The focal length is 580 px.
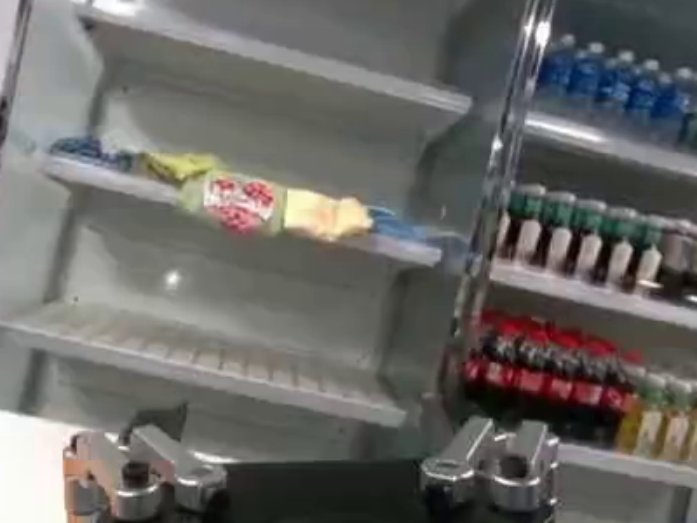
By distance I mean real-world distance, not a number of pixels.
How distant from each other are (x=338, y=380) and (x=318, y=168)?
1.946ft

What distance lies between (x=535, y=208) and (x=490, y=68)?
323mm

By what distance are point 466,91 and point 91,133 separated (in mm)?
983

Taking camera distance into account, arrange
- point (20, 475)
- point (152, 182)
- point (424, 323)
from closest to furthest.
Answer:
point (20, 475)
point (152, 182)
point (424, 323)

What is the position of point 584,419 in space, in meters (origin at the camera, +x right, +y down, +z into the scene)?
(0.540, 0.365, 1.367)

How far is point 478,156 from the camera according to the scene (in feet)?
4.103

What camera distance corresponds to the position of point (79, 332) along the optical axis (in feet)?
4.058

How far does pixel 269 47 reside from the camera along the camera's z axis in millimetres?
1231

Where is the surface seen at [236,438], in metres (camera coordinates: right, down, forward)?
(-0.311, 0.486, 1.546)

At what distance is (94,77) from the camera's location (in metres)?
1.499

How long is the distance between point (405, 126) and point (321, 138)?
24.5 centimetres

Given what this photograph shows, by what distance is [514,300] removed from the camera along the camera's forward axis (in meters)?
1.634

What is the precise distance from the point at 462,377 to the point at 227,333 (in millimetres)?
683

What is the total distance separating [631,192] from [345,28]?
87.8 cm

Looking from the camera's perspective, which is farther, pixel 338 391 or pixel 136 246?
pixel 136 246

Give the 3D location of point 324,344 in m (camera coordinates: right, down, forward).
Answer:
(-0.069, 0.232, 1.608)

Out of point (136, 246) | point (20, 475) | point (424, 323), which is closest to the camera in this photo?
point (20, 475)

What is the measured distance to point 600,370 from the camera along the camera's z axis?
136.5 cm

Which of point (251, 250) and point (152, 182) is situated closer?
point (152, 182)

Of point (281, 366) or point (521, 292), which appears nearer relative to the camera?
point (281, 366)

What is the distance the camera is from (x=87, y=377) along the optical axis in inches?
58.76

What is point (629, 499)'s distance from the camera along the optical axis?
1749 millimetres

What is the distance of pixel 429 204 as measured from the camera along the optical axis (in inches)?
59.01
